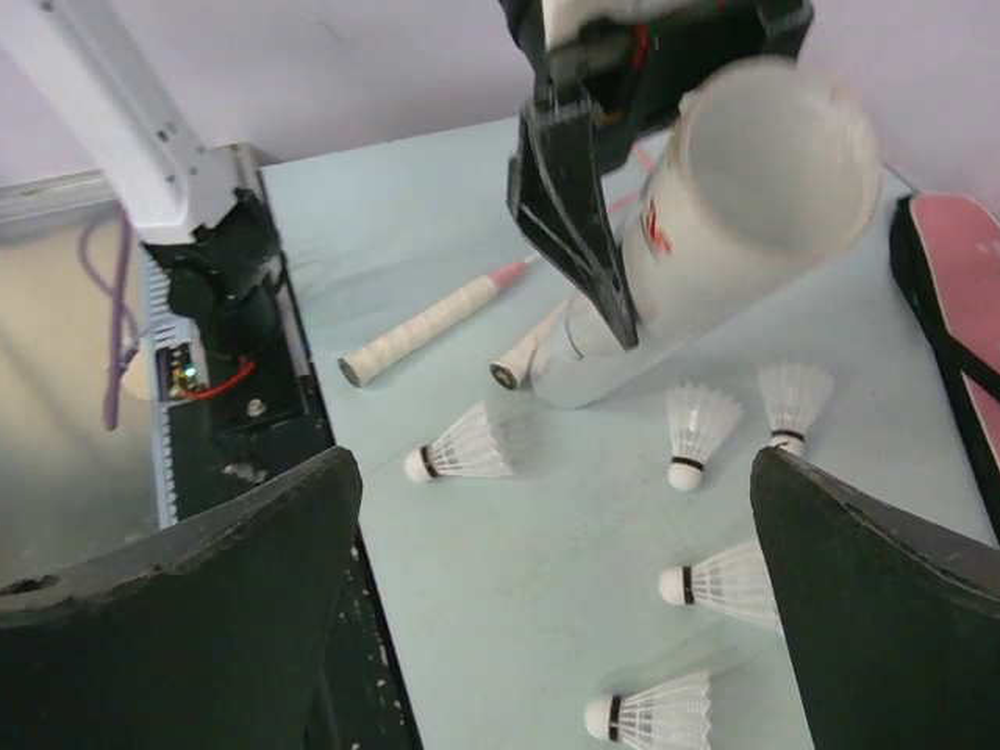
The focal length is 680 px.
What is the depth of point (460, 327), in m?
0.627
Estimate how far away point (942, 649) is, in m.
0.074
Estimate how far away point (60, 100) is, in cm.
39.8
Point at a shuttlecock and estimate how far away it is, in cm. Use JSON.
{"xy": [658, 719], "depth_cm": 43.2}
